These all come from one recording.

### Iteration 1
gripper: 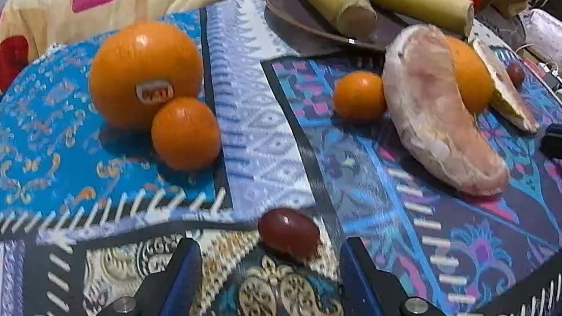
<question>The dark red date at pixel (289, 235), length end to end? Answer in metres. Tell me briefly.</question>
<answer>It's 0.026 m long.</answer>

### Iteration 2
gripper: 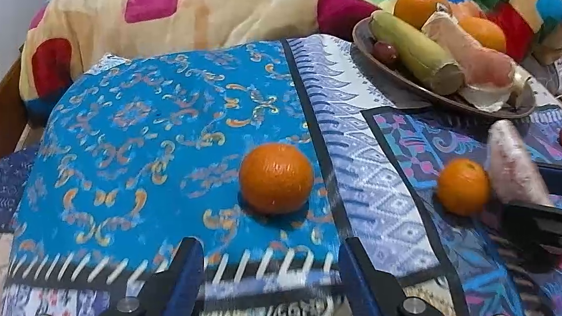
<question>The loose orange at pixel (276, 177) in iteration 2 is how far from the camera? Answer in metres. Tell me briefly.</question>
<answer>The depth is 0.141 m.</answer>
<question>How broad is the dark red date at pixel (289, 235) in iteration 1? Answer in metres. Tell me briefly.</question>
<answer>Just about 0.018 m.</answer>
